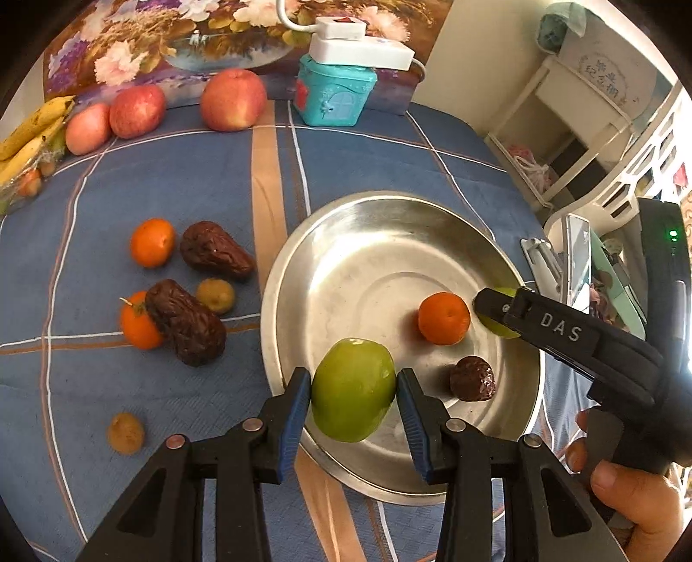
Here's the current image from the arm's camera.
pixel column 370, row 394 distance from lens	10.4 cm
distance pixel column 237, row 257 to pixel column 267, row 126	18.8 cm
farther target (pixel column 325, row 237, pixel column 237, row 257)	Pixel column 325, row 237
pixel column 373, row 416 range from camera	10.7 cm
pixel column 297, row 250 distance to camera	15.8 cm
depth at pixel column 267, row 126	23.9 cm
